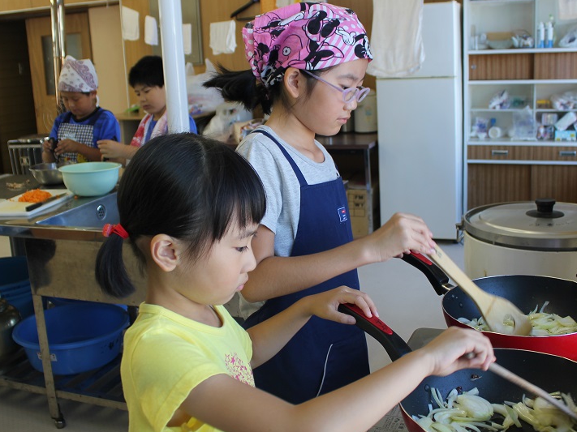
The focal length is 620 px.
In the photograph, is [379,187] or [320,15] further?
[379,187]

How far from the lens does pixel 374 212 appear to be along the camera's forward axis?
202 inches

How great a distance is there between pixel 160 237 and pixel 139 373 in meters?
0.19

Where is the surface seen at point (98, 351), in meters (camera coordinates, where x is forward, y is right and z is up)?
(2.49, -0.76, -0.54)

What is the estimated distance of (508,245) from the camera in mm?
1869

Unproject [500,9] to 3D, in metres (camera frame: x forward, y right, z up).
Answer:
(4.87, 1.65, 1.61)

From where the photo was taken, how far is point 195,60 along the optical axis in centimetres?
571

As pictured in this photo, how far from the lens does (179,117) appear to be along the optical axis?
7.25 feet

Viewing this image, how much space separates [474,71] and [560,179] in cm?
105

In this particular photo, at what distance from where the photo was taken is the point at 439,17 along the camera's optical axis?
4.43m

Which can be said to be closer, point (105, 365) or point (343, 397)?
point (343, 397)

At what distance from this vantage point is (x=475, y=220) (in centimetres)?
205

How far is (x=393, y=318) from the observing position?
11.5 ft

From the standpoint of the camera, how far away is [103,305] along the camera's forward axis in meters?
2.78

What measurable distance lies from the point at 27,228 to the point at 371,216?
2943mm

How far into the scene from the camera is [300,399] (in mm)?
1365

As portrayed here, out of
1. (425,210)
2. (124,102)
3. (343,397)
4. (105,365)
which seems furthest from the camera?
(124,102)

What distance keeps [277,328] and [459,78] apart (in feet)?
13.1

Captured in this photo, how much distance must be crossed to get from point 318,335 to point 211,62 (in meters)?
4.40

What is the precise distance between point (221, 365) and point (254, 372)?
48 centimetres

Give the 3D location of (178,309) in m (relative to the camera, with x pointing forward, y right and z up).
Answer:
(0.97, -0.17, -0.15)

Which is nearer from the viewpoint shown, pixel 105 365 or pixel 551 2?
pixel 105 365

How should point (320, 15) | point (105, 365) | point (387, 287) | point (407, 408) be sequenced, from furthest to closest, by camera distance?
point (387, 287) → point (105, 365) → point (320, 15) → point (407, 408)
